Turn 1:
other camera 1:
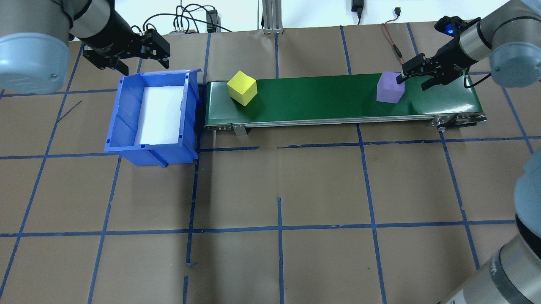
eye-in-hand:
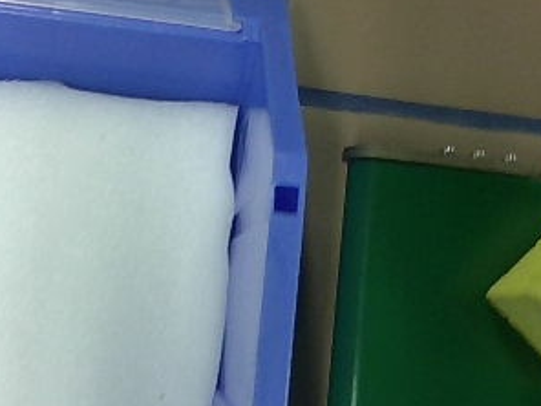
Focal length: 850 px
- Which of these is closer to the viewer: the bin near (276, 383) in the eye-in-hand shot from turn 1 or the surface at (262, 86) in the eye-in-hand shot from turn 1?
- The bin near (276, 383) in the eye-in-hand shot from turn 1
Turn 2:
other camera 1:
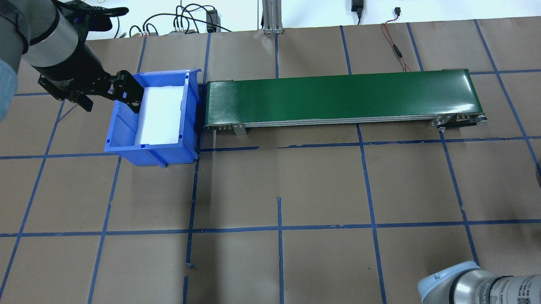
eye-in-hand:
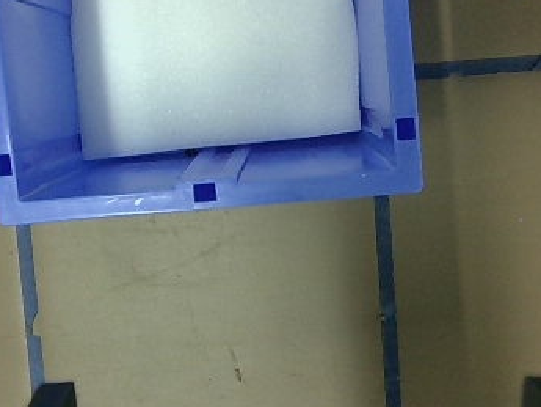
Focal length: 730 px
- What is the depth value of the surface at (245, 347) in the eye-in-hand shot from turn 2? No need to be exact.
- 0.49 meters
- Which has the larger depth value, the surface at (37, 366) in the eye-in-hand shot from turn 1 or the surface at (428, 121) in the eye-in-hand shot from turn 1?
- The surface at (428, 121) in the eye-in-hand shot from turn 1
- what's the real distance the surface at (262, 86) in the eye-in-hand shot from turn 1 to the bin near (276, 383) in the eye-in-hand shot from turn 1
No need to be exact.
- 0.12 meters
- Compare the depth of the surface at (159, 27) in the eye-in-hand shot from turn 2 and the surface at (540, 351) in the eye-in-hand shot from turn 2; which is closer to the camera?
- The surface at (159, 27) in the eye-in-hand shot from turn 2
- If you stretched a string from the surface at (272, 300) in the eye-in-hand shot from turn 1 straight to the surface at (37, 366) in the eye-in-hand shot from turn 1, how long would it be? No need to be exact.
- 0.14 meters
